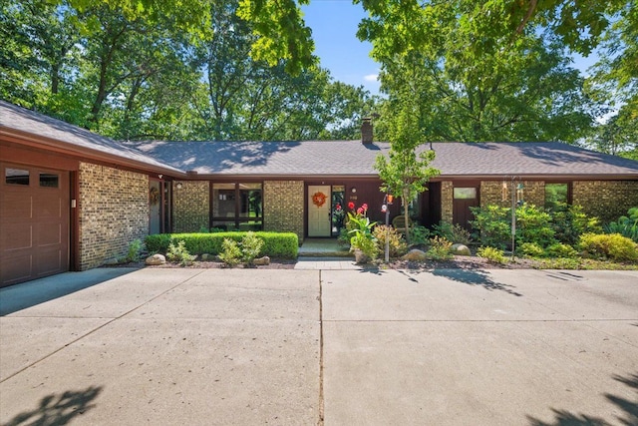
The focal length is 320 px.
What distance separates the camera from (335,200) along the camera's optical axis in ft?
44.2

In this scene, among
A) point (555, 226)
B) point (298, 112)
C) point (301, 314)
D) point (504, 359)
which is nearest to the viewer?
point (504, 359)

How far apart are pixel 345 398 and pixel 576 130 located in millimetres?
26134

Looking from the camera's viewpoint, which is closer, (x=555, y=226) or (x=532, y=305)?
(x=532, y=305)

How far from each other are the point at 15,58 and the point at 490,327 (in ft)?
72.7

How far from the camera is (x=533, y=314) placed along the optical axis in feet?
15.0

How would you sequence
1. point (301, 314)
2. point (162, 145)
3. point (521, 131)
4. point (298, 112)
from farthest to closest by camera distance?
1. point (298, 112)
2. point (521, 131)
3. point (162, 145)
4. point (301, 314)

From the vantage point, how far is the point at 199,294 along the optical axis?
552cm

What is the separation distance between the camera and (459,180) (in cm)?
1173

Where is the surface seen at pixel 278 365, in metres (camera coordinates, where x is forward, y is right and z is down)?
(3.09, -0.39, 1.48)

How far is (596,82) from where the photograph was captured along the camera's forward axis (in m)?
16.0

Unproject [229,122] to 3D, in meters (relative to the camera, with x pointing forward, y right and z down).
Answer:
(23.86, -6.69, -6.80)

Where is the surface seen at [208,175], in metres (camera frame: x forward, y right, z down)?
(11.16, -3.86, -1.33)

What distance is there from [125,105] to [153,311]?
25.0m

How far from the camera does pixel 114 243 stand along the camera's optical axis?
8.40 metres

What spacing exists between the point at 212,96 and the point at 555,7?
2529 centimetres

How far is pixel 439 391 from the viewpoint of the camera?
2.69 metres

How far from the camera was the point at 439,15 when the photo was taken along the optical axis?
218 inches

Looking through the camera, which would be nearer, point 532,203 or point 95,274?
point 95,274

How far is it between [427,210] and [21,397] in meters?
12.5

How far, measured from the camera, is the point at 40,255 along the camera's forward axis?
6.52 metres

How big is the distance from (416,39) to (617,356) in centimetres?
495
